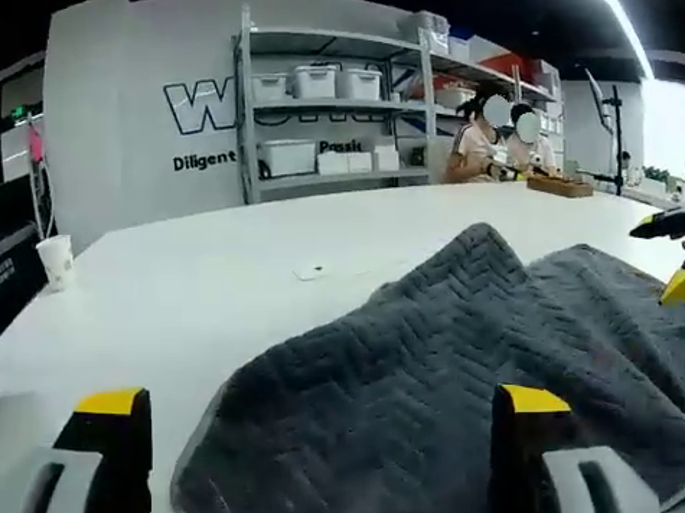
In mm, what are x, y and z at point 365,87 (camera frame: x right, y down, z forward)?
(195, -1280, 2058)

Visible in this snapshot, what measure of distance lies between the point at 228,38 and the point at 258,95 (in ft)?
2.717

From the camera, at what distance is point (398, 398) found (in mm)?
180

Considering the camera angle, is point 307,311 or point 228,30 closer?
point 307,311

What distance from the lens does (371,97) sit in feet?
6.951

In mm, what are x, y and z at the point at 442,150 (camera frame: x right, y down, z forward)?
(634, -663, 1773)

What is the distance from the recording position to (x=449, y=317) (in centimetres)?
25.1

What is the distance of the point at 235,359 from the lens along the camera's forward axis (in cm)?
22.8

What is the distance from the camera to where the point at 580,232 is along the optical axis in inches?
20.83

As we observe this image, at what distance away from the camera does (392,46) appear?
2127 mm

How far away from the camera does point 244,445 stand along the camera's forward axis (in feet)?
0.458

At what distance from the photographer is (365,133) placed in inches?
111.78

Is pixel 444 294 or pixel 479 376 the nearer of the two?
pixel 479 376

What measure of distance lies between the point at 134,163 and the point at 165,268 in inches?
86.55

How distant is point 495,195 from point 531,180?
0.446 m

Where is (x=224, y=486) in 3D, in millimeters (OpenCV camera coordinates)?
(-58, 118, 115)

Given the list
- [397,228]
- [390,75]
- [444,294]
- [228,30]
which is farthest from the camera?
[390,75]

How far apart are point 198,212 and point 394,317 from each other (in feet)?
8.212

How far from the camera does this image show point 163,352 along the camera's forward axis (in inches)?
9.07

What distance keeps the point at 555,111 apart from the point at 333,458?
5.456 m

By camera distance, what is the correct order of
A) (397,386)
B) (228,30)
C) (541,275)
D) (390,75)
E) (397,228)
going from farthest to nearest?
(390,75) > (228,30) > (397,228) > (541,275) > (397,386)

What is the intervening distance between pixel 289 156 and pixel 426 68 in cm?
142.8

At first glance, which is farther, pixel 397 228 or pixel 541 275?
pixel 397 228
